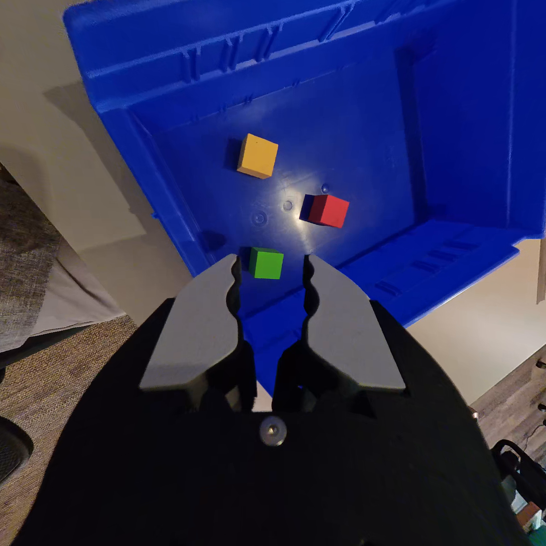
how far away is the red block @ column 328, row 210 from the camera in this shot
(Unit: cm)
21.2 centimeters

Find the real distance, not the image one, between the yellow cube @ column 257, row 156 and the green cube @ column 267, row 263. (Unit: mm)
88 millimeters

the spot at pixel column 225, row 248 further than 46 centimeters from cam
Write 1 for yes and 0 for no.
0

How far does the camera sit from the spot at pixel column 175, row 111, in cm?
15.8 centimeters

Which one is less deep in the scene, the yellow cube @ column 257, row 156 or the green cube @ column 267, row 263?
The yellow cube

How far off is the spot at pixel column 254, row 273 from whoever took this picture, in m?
0.207 meters

